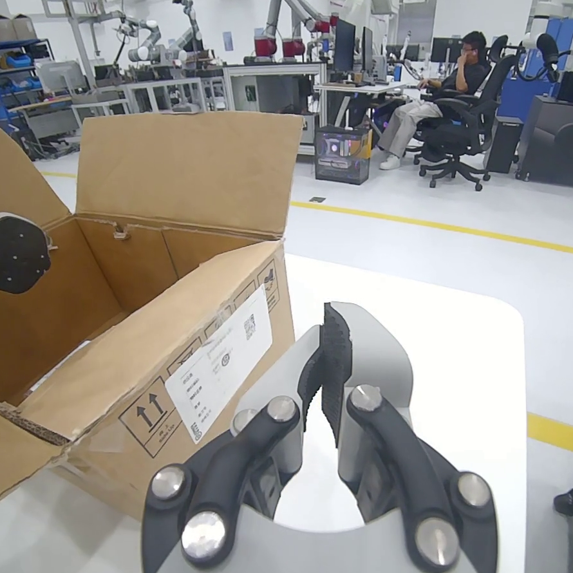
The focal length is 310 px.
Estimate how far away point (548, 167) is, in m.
2.767
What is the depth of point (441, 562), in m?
0.052
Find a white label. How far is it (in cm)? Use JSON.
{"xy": [217, 373], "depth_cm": 24.6}
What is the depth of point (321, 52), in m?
2.884
